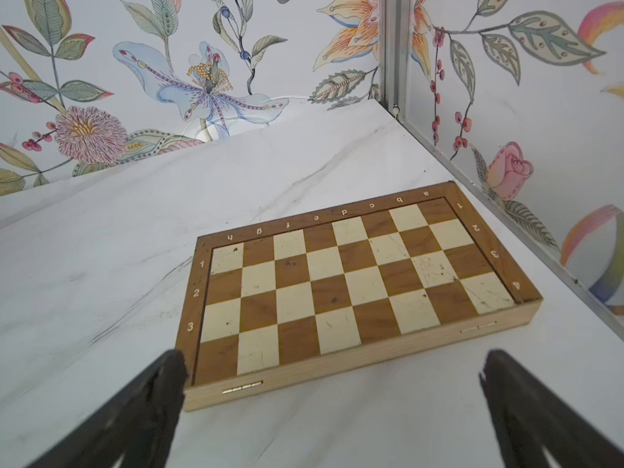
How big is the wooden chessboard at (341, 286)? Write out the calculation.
Actual span ≈ 24.0 cm
Opposite edges: (179, 327), (503, 246)
Span in pixels = √((503 - 179)² + (327 - 246)²) = 334 px
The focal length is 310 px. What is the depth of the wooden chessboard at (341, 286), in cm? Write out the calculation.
Distance from the camera = focal length × actual span / span in pixels = 310 × 24.0 / 334 = 22.3 cm
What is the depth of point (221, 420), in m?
0.195
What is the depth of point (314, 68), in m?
0.502
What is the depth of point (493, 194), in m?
0.375
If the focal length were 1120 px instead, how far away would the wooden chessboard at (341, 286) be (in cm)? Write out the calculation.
Distance from the camera = focal length × actual span / span in pixels = 1120 × 24.0 / 334 = 80.5 cm
